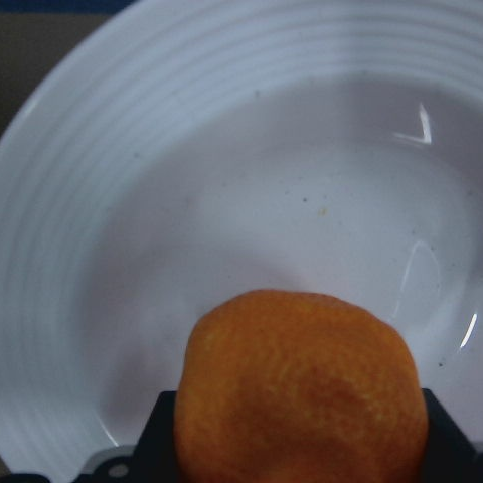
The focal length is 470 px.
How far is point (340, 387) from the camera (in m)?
0.124
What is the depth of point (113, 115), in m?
0.115
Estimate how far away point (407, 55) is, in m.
0.118
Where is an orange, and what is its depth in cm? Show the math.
Position in the image: (300, 387)
Edge pixels: (179, 386), (419, 386)
Size in the image = 419 - 179 = 240 px
Physical size ≈ 6.9 cm
Depth = focal length · physical size / size in the image = 470 · 6.9 / 240 = 13.5 cm
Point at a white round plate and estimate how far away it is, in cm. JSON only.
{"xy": [369, 153], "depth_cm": 14.8}
